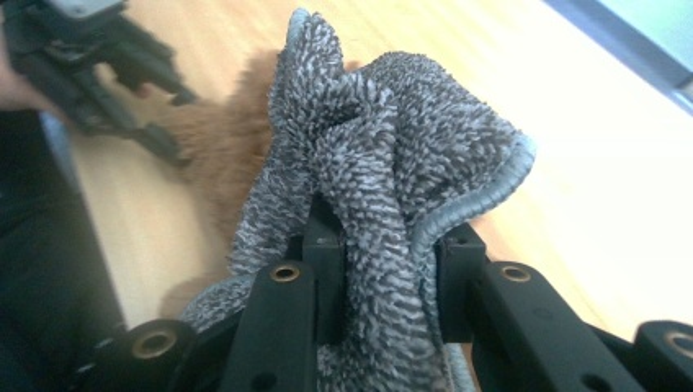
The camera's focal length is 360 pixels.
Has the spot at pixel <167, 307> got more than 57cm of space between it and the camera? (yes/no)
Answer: No.
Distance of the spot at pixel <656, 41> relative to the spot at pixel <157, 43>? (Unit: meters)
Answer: Around 1.849m.
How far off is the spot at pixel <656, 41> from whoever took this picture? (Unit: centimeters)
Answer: That's 140.6cm.
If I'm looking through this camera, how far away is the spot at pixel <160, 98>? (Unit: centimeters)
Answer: It's 33.9cm away.
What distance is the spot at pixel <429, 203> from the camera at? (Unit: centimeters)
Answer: Around 8.1cm.
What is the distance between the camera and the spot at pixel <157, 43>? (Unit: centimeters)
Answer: Looks like 28.8cm.
